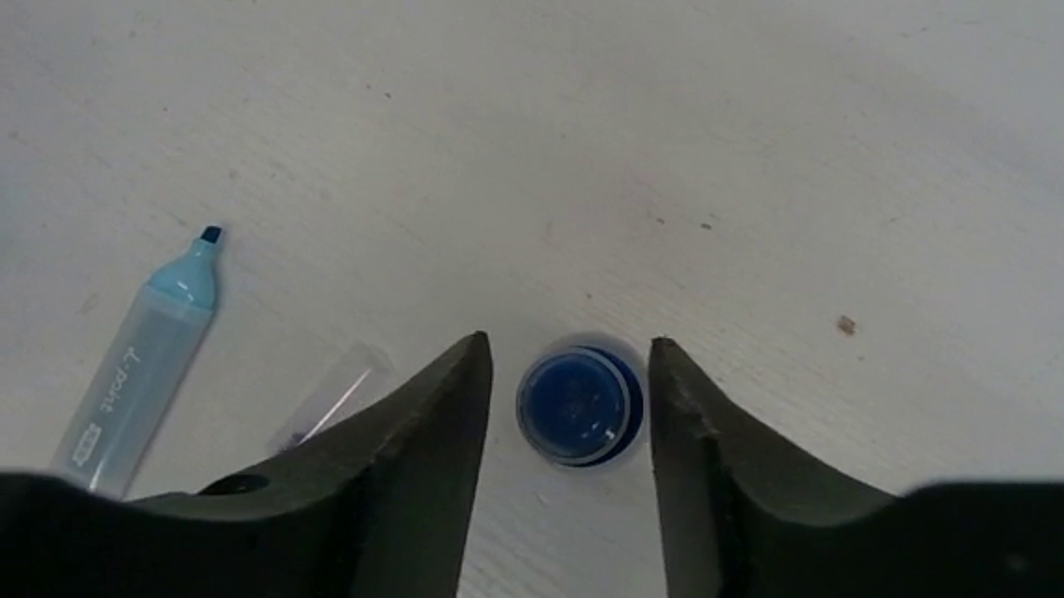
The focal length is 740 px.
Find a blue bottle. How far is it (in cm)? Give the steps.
Location: (580, 404)
Opposite edges: (517, 401), (646, 401)
Size in pixels = 646 - 517 = 129 px
Actual size ~ 2.4 cm
Depth = focal length * actual size / size in pixels = 740 * 2.4 / 129 = 13.8 cm
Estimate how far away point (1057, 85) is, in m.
0.25
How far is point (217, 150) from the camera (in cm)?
25.2
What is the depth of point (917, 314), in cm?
23.7
